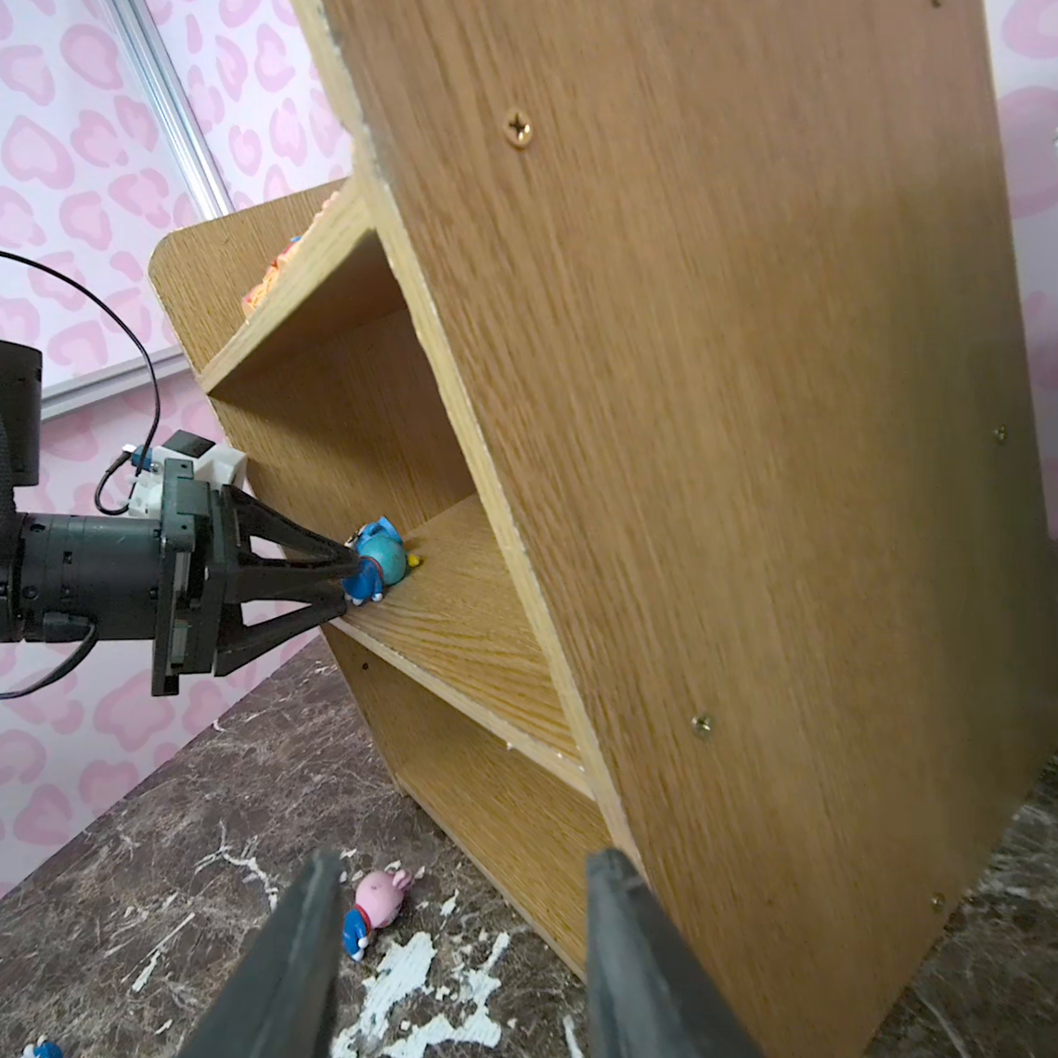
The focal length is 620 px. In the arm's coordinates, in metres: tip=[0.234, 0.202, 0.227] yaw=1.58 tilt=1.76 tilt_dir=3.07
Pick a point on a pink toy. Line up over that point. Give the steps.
Pink toy: pixel (381, 894)
Going straight down, the gripper lands: below the image
Gap right in the image: about -0.127 m
Gap up in the image: about 0.233 m
Image right, in the arm's axes = (cos(yaw), sin(yaw)) = (cos(1.58), sin(1.58)) = (-0.009, 1.000)
Image up, in the arm's axes = (-sin(yaw), cos(yaw)) = (-1.000, -0.009)
Move = gap right * image right + gap up * image up = -0.127 * (-0.009, 1.000) + 0.233 * (-1.000, -0.009) = (-0.232, -0.129) m
New position = tip + move = (0.234, 0.202) + (-0.232, -0.129) = (0.002, 0.073) m
Distance to move = sqrt((-0.232)^2 + (-0.129)^2) = 0.265 m
Lined up before moving (within 0.02 m)? 0.265 >= 0.02, so no
